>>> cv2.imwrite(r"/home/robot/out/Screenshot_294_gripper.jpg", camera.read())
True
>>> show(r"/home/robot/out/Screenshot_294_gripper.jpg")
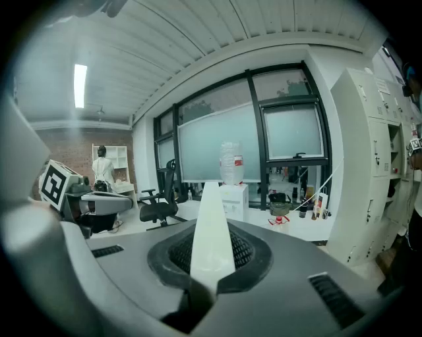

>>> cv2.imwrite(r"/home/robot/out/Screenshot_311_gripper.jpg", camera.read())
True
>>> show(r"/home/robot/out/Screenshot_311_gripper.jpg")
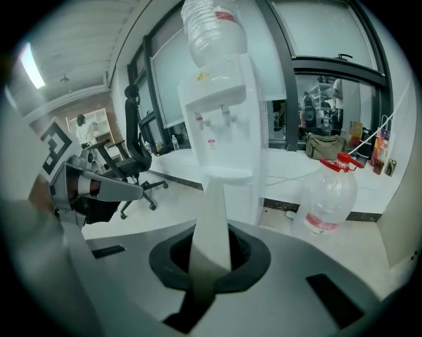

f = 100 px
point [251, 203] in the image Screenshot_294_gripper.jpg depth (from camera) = 1.5 meters
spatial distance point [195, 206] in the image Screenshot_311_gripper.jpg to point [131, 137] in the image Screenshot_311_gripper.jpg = 0.9 meters
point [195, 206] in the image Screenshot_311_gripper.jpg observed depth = 0.9 meters
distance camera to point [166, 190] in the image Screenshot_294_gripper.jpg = 1.5 meters
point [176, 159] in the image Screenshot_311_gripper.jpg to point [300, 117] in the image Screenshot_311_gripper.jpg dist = 1.3 meters
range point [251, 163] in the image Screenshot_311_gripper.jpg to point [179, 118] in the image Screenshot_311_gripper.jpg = 1.3 meters
